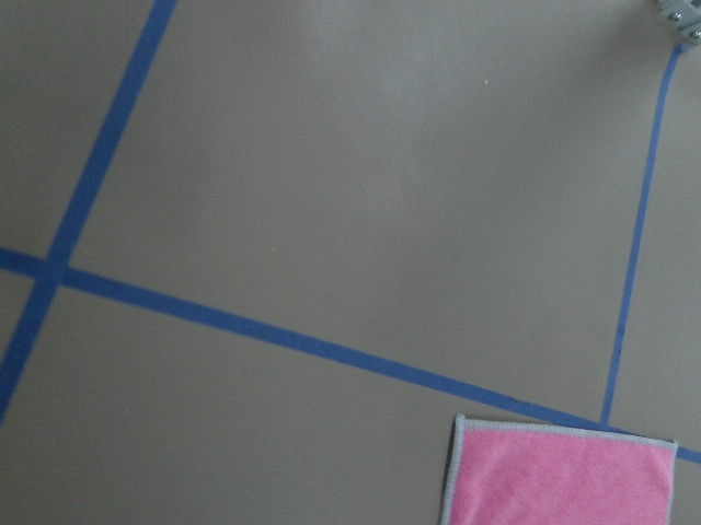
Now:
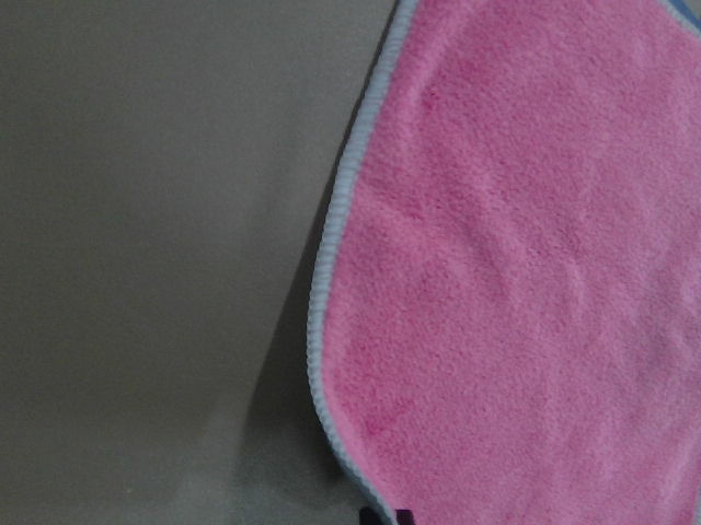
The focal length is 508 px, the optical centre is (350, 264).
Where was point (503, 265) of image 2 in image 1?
out of view
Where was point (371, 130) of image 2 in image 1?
out of view
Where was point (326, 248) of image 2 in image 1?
out of view
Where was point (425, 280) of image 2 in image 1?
out of view
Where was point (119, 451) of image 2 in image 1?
out of view
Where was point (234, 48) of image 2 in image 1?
out of view
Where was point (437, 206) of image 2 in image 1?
out of view
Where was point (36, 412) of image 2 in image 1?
out of view
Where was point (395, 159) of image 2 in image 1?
out of view
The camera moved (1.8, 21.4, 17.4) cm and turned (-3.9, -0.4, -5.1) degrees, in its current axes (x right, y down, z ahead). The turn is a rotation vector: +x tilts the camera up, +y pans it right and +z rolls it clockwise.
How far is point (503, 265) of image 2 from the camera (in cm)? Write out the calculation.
In image 1: out of view, so can't triangulate
Depth by eye ~ 18.9 cm
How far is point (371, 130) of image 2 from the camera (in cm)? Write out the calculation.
In image 1: out of view, so can't triangulate
Depth by eye ~ 16.2 cm
